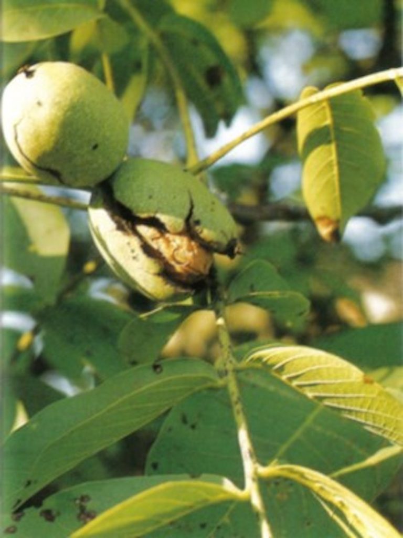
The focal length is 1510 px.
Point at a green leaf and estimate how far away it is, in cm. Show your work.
Location: (94, 422)
Edge pixels: (4, 474), (204, 362)
Span in the image = √((204 - 4)² + (474 - 362)²) = 229 px
Real span ≈ 7.7 cm
Distance from the camera = focal length · real span / span in the image = 1510 · 7.7 / 229 = 50.8 cm
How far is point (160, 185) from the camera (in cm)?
53.7
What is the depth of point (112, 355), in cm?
66.8
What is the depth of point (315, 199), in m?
0.617
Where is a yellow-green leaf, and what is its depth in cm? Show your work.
Location: (338, 159)
Edge pixels: (337, 240), (340, 95)
Span in the image = √((340 - 337)² + (240 - 95)²) = 145 px
Real span ≈ 5.8 cm
Distance from the camera = focal length · real span / span in the image = 1510 · 5.8 / 145 = 60.4 cm
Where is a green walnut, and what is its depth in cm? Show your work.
Location: (159, 227)
Edge pixels: (99, 185), (210, 266)
Span in the image = √((210 - 99)² + (266 - 185)²) = 137 px
Real span ≈ 4.9 cm
Distance from the camera = focal length · real span / span in the image = 1510 · 4.9 / 137 = 54.0 cm
